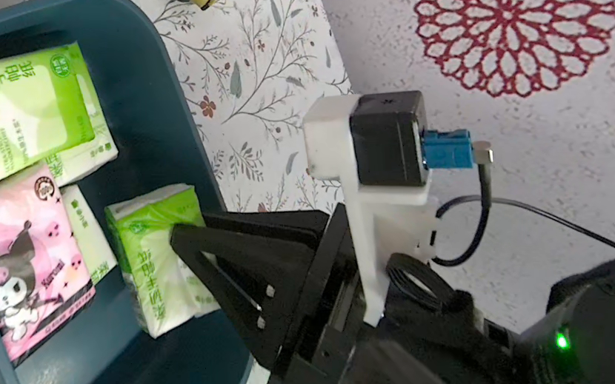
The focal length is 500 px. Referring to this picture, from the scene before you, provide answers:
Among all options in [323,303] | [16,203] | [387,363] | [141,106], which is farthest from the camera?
[141,106]

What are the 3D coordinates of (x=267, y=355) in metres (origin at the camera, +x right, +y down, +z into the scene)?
(-0.023, 0.075, 0.273)

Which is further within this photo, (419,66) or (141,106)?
(419,66)

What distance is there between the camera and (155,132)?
0.330m

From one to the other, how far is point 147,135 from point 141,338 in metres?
0.130

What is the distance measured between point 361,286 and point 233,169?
0.697 feet

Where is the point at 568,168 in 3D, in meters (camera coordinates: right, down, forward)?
(0.269, -0.034, 0.669)

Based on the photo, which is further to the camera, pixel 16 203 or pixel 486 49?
pixel 486 49

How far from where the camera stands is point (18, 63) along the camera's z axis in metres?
0.214

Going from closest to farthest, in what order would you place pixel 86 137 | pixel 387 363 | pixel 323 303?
1. pixel 387 363
2. pixel 86 137
3. pixel 323 303

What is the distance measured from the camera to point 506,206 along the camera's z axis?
72.0 centimetres

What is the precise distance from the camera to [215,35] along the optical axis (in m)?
0.446

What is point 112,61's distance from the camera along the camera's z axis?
30.7 centimetres

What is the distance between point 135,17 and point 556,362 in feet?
0.805

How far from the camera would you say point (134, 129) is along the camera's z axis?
0.332 meters

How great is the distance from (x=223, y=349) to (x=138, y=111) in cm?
16.0

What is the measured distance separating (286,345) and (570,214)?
1.691 ft

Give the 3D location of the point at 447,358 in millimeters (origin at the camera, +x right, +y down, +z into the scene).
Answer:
(57, 67, 274)

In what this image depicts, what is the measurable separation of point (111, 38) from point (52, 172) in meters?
0.102

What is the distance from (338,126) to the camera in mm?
233

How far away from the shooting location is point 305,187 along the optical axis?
54.9cm

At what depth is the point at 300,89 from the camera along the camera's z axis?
56.2 centimetres
